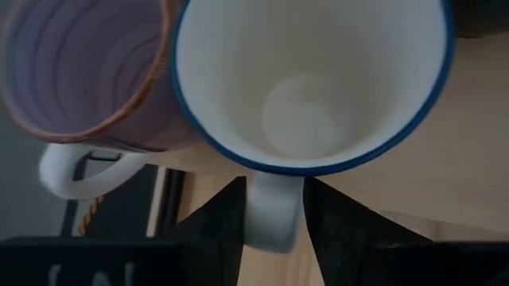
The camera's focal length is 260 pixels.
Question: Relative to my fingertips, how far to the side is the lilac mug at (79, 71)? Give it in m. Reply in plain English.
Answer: For the fingers to line up with the lilac mug at (79, 71), the hand should shift 0.106 meters left.

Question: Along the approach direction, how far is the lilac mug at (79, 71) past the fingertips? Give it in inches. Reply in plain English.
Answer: The forward distance from the fingertips along the tool axis to the lilac mug at (79, 71) is 1.8 inches.

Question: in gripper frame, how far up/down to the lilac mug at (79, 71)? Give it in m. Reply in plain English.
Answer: The up/down offset of the lilac mug at (79, 71) from the tool axis, in the end effector's frame, is 0.046 meters up.

